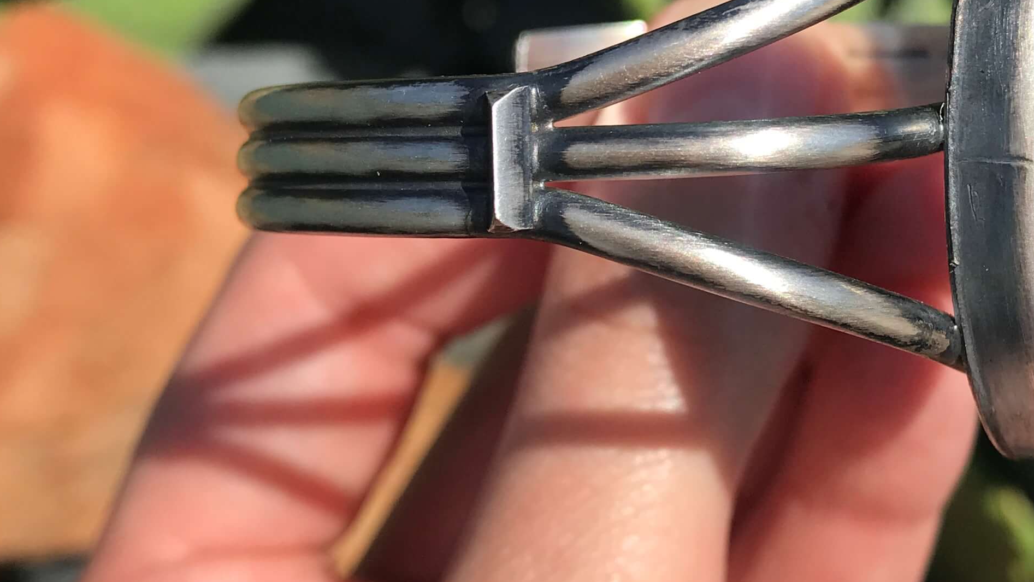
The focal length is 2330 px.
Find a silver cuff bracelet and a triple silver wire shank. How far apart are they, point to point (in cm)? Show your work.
Silver cuff bracelet: pixel (988, 112), depth ≈ 12.8 cm
Triple silver wire shank: pixel (526, 148), depth ≈ 14.1 cm
Offset across the image ≈ 2.7 cm
Depth offset = 14.1 − 12.8 = 1.3 cm
Straight-line distance = √(offset across the image² + depth offset²) = √(2.7² + 1.3²) = 3.0 cm
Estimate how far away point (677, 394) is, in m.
0.15
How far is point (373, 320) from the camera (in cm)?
18.8
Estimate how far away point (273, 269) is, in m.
0.18
